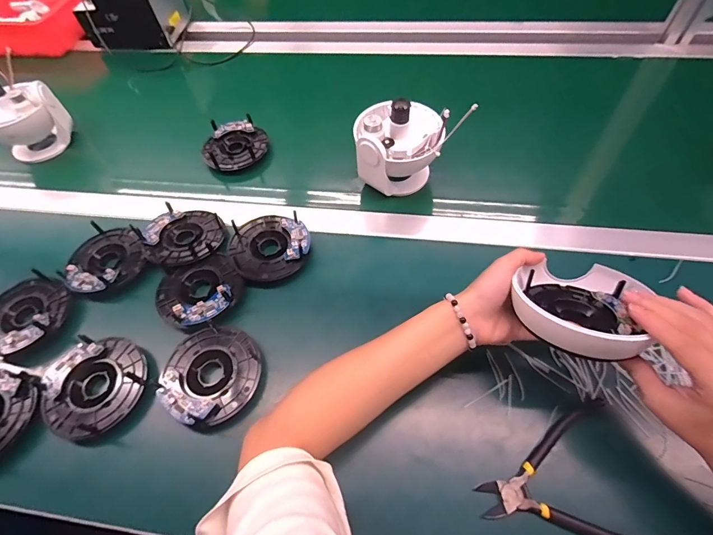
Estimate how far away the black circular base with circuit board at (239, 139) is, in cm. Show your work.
Edge pixels: (201, 149), (268, 149)
True size ≈ 10.4 cm
Size in the image = 268 - 201 = 67 px
Focal length ≈ 380 px
Distance from the camera = focal length * true size / size in the image = 380 * 10.4 / 67 = 59.0 cm
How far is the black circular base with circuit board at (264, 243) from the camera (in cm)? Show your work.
Edge pixels: (228, 247), (311, 247)
True size ≈ 10.4 cm
Size in the image = 311 - 228 = 83 px
Distance from the camera = focal length * true size / size in the image = 380 * 10.4 / 83 = 47.6 cm
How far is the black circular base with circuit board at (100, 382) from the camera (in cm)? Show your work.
Edge pixels: (40, 380), (146, 380)
True size ≈ 11.1 cm
Size in the image = 146 - 40 = 106 px
Distance from the camera = focal length * true size / size in the image = 380 * 11.1 / 106 = 39.8 cm
